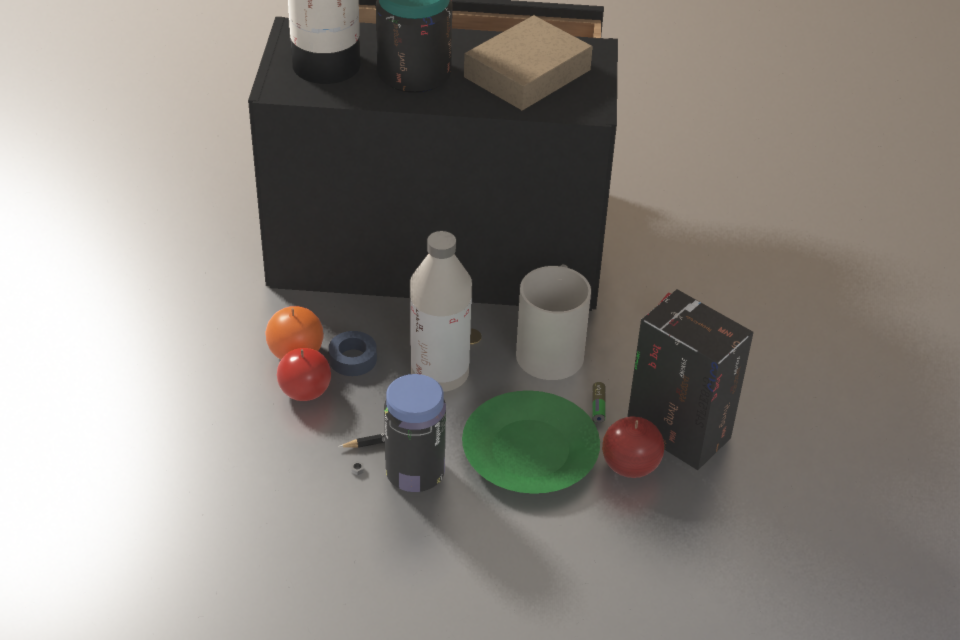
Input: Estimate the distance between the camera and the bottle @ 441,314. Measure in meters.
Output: 1.60 meters
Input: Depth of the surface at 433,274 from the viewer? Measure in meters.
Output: 1.58 meters
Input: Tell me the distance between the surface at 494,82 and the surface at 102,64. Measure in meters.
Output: 0.76 meters
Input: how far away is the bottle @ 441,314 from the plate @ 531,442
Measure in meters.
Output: 0.17 meters
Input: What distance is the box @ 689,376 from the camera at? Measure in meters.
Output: 1.54 meters
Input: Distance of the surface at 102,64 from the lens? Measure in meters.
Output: 2.14 meters
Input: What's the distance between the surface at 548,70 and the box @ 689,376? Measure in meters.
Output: 0.37 meters
